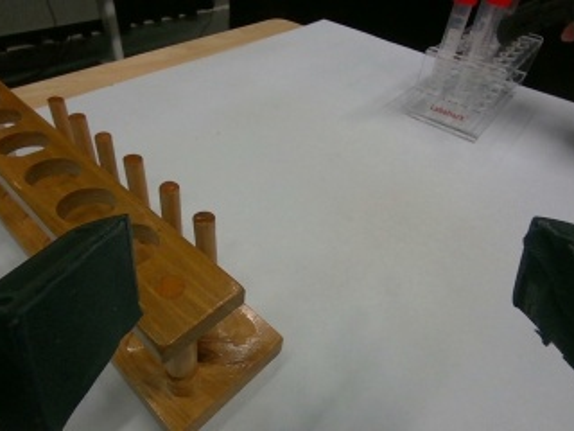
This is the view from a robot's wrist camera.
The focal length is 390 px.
<question>I want to know how far the surface at (200,361) is from the camera.
A: 187 mm
B: 284 mm
C: 433 mm</question>
<answer>A</answer>
<question>I want to know how far the surface at (336,81) is from the camera.
A: 1739 mm
B: 1132 mm
C: 737 mm
D: 480 mm</question>
<answer>D</answer>
<question>I want to know how far the surface at (49,394) is from the camera.
A: 33 mm
B: 207 mm
C: 112 mm
D: 61 mm</question>
<answer>D</answer>
<question>I want to know how far the surface at (404,263) is from the camera.
A: 128 mm
B: 89 mm
C: 185 mm
D: 268 mm</question>
<answer>D</answer>
<question>I want to know how far the surface at (67,130) is from the camera.
A: 251 mm
B: 140 mm
C: 452 mm
D: 813 mm</question>
<answer>A</answer>
<question>I want to know how far the surface at (487,110) is from the camera.
A: 44 mm
B: 400 mm
C: 191 mm
D: 92 mm</question>
<answer>B</answer>
<question>Distance, the surface at (404,263) to the surface at (528,196)?
A: 157 mm
B: 41 mm
C: 80 mm</question>
<answer>A</answer>
